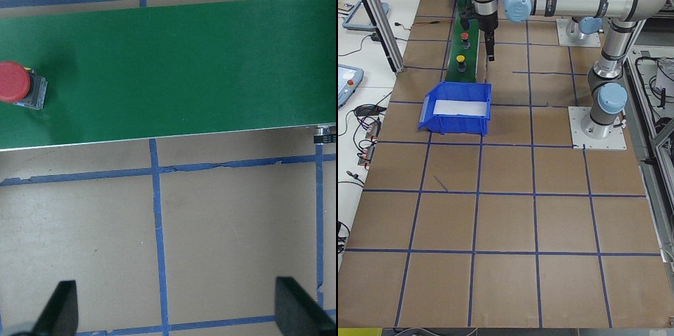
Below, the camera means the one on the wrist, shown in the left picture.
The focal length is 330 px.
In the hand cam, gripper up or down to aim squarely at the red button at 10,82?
Up, in the camera frame.
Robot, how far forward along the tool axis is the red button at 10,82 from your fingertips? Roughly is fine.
17 cm in the pointing direction.
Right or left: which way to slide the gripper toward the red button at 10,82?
It's left for the red button at 10,82.
